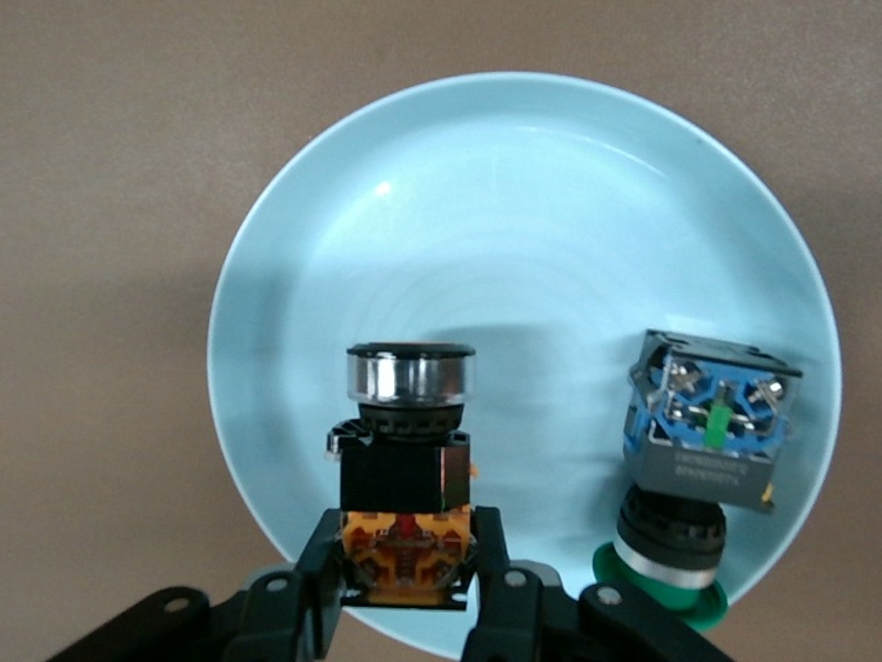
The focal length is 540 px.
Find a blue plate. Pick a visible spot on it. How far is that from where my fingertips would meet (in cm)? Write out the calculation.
Where the fingertips would meet: pixel (411, 539), depth ≈ 16.4 cm
Blue plate: pixel (534, 219), depth ≈ 15.8 cm
Forward = object depth − fingertip depth = 15.8 − 16.4 = -0.6 cm
Right of the fingertips ≈ 3.7 cm
Down from the fingertips ≈ -9.7 cm
Total distance = √(forward² + right² + down²) = √((-0.6)² + 3.7² + (-9.7)²) = 10.4 cm
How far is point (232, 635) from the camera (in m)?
0.11
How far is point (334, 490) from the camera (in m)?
0.19
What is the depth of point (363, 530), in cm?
13.3
